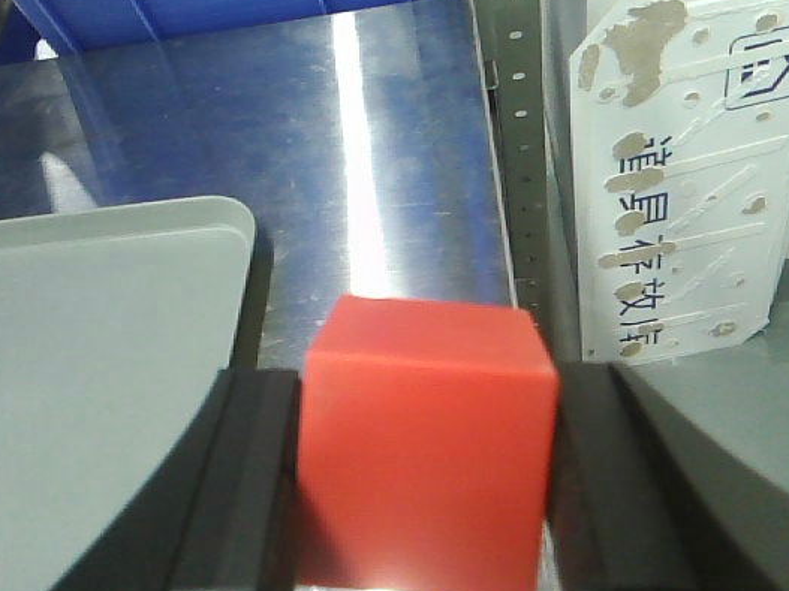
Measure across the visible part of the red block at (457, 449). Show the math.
Actual size ≈ 3.3 cm
Endpoints: (300, 436), (549, 458)
Size in pixels = √((549 − 300)² + (458 − 436)²) = 250 px
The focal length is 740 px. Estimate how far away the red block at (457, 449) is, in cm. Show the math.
Depth = focal length × actual size / size in pixels = 740 × 3.3 / 250 = 9.8 cm
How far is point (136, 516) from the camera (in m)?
0.079
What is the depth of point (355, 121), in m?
0.456
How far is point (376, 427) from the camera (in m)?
0.096
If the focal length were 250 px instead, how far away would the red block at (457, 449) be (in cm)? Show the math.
Depth = focal length × actual size / size in pixels = 250 × 3.3 / 250 = 3.3 cm
